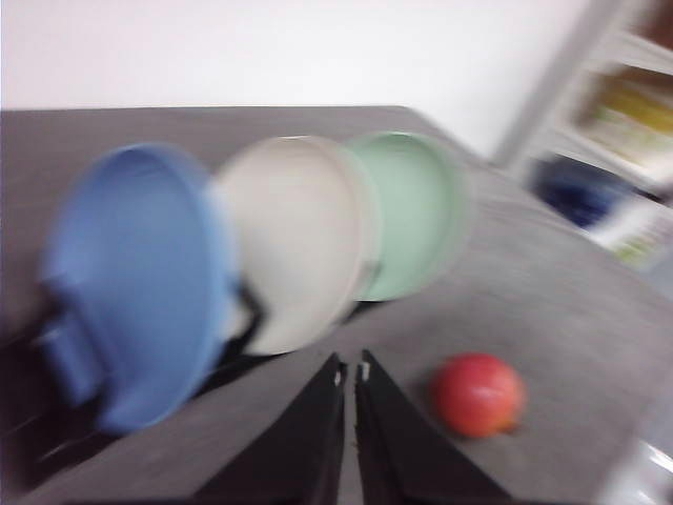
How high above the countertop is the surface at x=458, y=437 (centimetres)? 0.0 cm
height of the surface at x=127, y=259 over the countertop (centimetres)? 9.1 cm
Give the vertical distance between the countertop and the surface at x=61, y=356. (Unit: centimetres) 2.4 cm
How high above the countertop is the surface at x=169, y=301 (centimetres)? 9.9 cm
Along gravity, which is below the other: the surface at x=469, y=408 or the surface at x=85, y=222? the surface at x=469, y=408
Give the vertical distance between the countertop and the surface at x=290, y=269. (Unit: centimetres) 7.8 cm
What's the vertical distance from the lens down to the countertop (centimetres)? 38.2 cm
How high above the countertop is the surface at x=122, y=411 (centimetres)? 3.2 cm
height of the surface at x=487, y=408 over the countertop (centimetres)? 5.4 cm
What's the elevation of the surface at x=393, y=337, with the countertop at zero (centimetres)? 0.0 cm
